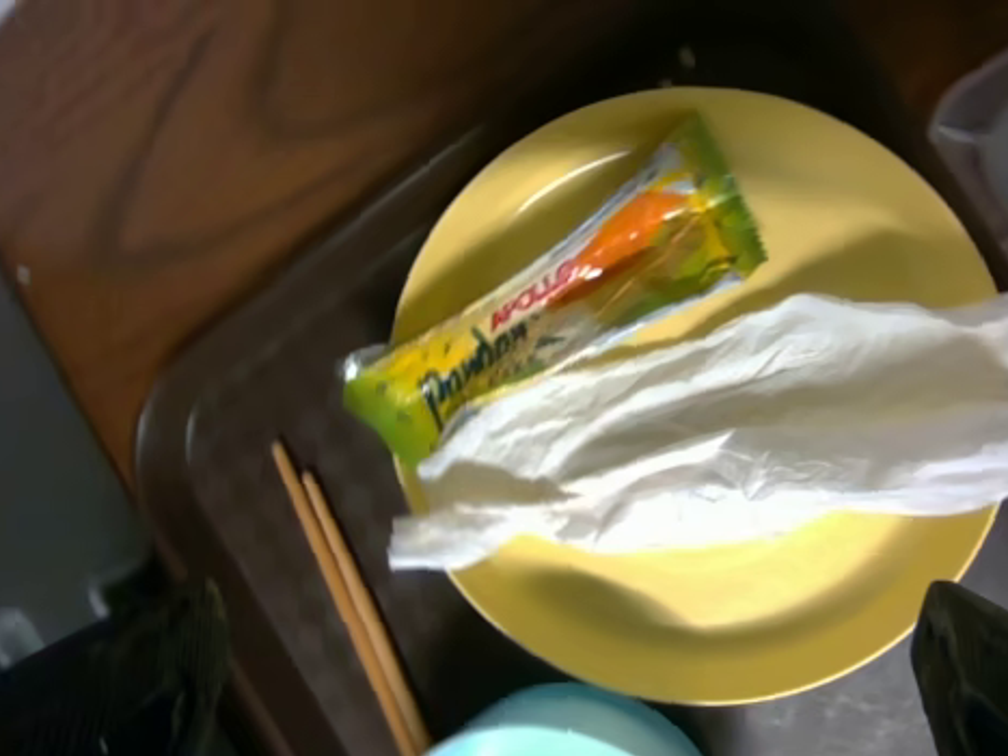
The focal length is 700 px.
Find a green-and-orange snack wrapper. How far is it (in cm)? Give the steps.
Position in the image: (557, 305)
Opposite edges: (388, 437), (737, 183)
Size in pixels = √((737 − 388)² + (437 − 183)²) = 432 px
Physical size ≈ 13.2 cm
Depth = focal length × physical size ÷ size in pixels = 700 × 13.2 ÷ 432 = 21.4 cm
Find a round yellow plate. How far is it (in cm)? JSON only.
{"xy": [741, 616], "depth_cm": 23.0}
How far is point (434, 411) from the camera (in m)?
0.223
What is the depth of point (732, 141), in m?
0.201
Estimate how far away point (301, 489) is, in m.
0.266
